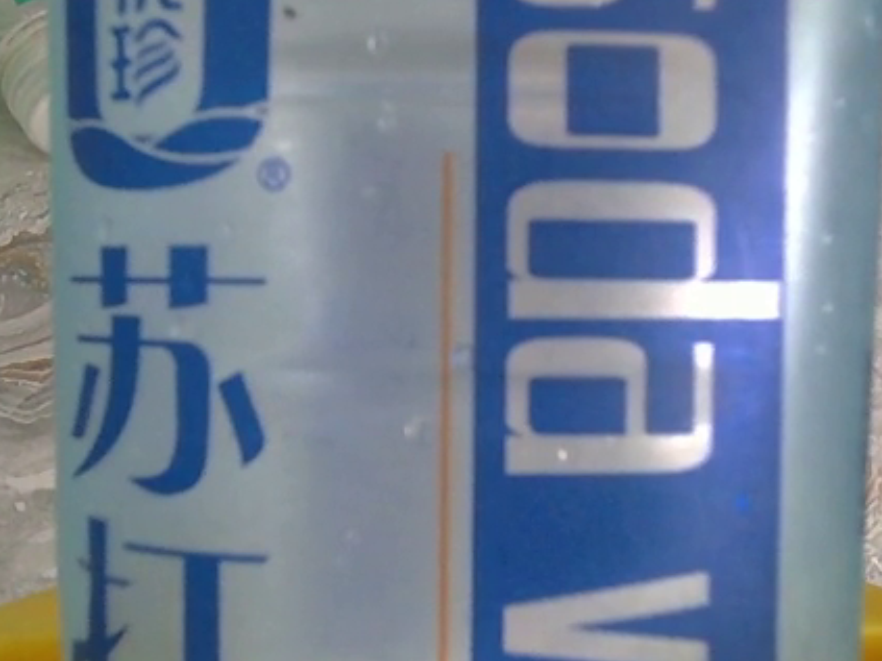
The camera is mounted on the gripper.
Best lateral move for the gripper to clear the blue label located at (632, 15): left.
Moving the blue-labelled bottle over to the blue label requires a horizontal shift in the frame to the right.
